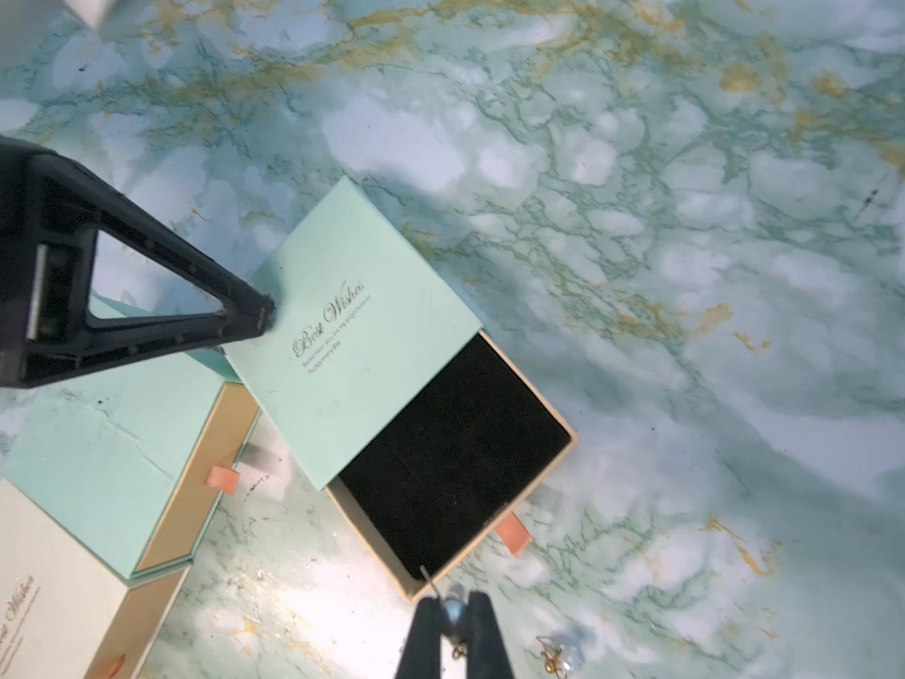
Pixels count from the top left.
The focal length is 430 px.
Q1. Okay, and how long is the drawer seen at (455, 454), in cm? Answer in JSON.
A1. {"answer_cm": 8.6}

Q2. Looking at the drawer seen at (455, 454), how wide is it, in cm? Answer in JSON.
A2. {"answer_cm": 5.5}

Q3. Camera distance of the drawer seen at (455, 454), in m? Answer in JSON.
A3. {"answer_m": 0.170}

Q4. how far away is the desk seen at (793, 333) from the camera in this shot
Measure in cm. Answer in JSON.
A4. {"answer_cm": 17.4}

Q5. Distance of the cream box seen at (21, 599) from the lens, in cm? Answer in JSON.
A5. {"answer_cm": 19.5}

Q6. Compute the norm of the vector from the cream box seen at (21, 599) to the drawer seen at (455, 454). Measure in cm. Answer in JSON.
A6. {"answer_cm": 21.0}

